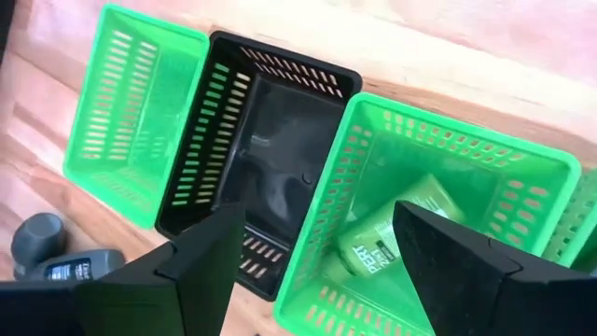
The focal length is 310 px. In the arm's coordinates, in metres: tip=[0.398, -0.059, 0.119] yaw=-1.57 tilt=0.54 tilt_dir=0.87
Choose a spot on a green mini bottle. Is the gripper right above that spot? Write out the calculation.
Green mini bottle: at (386, 237)
Spot straight below the gripper: (381, 189)
Offset right in the image ≈ 0.007 m
Offset up in the image ≈ -0.029 m
Image right, in the arm's axes = (cos(yaw), sin(yaw)) = (cos(-1.57), sin(-1.57)) = (0.001, -1.000)
Image up, in the arm's axes = (-sin(yaw), cos(yaw)) = (1.000, 0.001)
Move = offset right · image right + offset up · image up = 0.007 · (0.001, -1.000) + (-0.029) · (1.000, 0.001) = (-0.029, -0.007) m
Target = tip + move = (0.398, -0.059) + (-0.029, -0.007) = (0.369, -0.066) m
Distance to move = √((-0.029)² + (-0.007)²) = 0.030 m
Lined up (within 0.02 m)? 0.030 ≥ 0.02, so no
